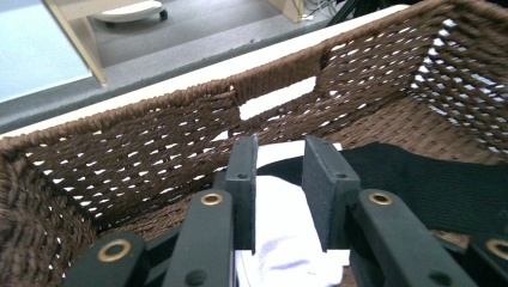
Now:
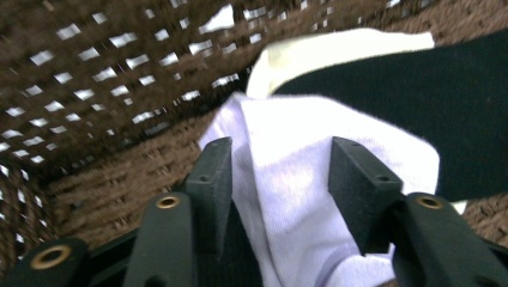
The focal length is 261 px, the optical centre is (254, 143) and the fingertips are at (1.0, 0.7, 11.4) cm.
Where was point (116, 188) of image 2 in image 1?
[145, 235]
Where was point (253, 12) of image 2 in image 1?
[238, 133]
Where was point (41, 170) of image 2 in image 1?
[98, 223]
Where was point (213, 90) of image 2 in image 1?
[213, 174]
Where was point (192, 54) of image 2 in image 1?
[204, 152]
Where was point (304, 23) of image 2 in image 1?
[268, 137]
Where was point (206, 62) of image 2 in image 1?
[211, 157]
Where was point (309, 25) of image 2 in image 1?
[271, 138]
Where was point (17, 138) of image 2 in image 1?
[97, 197]
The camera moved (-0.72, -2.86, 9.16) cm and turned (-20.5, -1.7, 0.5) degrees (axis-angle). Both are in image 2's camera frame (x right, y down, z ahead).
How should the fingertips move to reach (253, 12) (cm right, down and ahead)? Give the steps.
In image 1: (238, 133)
Lens distortion: small
Without the rotation = (238, 133) rotated by (20.5, 1.7, -0.5) degrees = (244, 34)
Parallax in y = 34 - 12 = 22 px
Pixels from centre = 34 - 143 = -109 px
Depth = (focal length · move down - pixels from centre · move ahead) / parallax = (261 · (-2.86) - (-109) · 9.16) / 22 = (-746.46 - (-998.44)) / 22 = 251.98 / 22 = 11.5 cm
Right of the camera = (x - centre x) · depth / focal length = (253 - 254) · 11.5 / 261 = 0.0 cm
Down from the camera = (y - centre y) · depth / focal length = (12 - 143) · 11.5 / 261 = -5.8 cm
Offset = (right, down, depth) - fingertips = (0.0, -5.8, 11.5) - (1.0, 0.7, 11.4) = (-1.0, -6.5, 0.1) cm
Would the fingertips close on that exact spot? no
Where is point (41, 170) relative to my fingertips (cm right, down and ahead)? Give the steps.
In image 1: (98, 223)
Lens distortion: small
Without the rotation = (98, 223) rotated by (20.5, 1.7, -0.5) degrees = (115, 128)
Parallax in x = 115 - 41 = 74 px
Pixels from centre = 115 - 254 = -139 px
Depth = (focal length · move right - pixels from centre · move ahead) / parallax = (261 · (-0.72) - (-139) · 9.16) / 74 = (-187.92 - (-1273.24)) / 74 = 1085.32 / 74 = 14.7 cm
Right of the camera ≈ -12.2 cm
Down from the camera ≈ 1.5 cm
Offset = (right, down, depth) - fingertips = (-12.2, 1.5, 14.7) - (1.0, 0.7, 11.4) = (-13.2, 0.8, 3.3) cm
Would the fingertips close on that exact spot? no
